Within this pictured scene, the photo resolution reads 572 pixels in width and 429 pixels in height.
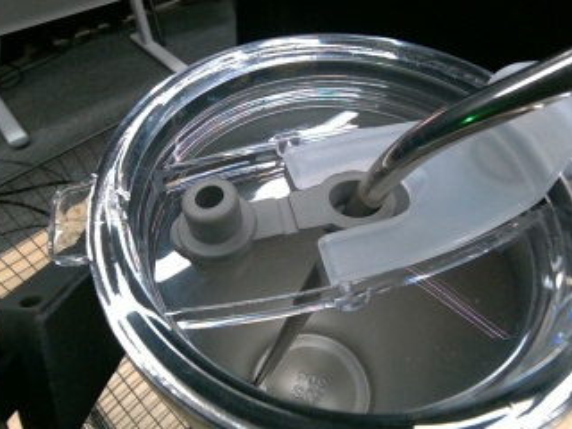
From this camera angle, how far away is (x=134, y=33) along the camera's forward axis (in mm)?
2146

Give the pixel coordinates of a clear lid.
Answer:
(363, 222)

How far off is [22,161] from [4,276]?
1.308 m

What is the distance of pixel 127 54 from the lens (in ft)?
6.658

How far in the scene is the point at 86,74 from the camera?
1906 mm

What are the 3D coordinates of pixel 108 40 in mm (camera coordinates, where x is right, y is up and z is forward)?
(-972, 953, 2136)

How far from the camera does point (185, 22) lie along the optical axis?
229.5 cm

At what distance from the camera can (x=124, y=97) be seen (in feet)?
5.798

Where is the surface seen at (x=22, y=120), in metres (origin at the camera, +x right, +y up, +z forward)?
(-1.112, 0.396, 1.657)

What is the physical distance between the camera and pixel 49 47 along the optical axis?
2.061 metres

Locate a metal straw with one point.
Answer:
(499,79)

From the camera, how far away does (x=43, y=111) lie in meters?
1.702

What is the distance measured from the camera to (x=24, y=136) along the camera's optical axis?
1.534 m
